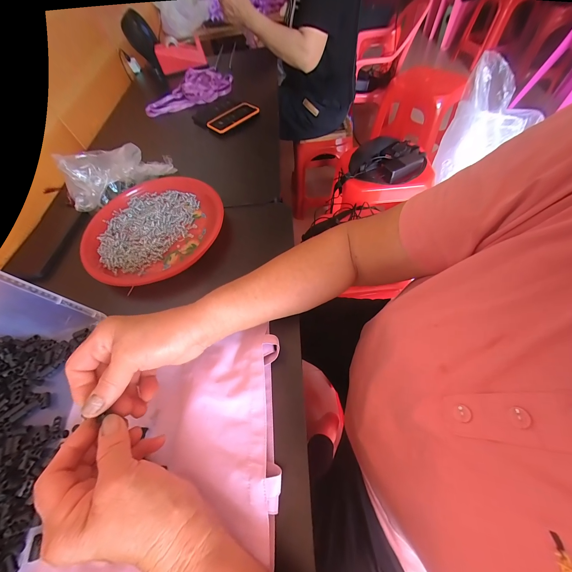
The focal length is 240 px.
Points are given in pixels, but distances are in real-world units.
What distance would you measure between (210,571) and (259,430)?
102 mm

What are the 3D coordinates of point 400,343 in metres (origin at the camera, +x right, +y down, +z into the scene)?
(0.124, 0.062, 0.264)

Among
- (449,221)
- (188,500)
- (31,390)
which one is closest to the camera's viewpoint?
(188,500)

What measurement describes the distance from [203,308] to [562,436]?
27.6cm

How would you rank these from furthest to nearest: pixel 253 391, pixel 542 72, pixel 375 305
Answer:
pixel 542 72 → pixel 375 305 → pixel 253 391

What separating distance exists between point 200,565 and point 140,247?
40.0cm

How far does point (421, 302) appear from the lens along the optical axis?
0.787ft

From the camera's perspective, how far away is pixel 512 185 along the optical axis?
0.573 feet

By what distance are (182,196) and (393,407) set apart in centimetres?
48.9

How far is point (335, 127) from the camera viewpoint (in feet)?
3.39

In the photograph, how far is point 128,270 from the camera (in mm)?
395

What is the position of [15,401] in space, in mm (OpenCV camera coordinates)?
(-338, 144, 303)

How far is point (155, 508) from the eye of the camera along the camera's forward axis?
6.82 inches

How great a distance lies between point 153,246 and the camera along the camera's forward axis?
1.351 ft

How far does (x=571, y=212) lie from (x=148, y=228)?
512mm

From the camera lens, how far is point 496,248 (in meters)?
0.18

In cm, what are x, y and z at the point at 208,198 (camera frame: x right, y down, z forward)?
(-14.4, -16.2, 45.0)

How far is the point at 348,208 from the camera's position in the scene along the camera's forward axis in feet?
2.68

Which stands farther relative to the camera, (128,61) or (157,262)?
(128,61)

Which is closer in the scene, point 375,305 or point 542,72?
point 375,305

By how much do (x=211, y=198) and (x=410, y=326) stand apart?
0.39 meters

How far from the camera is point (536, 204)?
0.531 feet

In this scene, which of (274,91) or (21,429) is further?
(274,91)
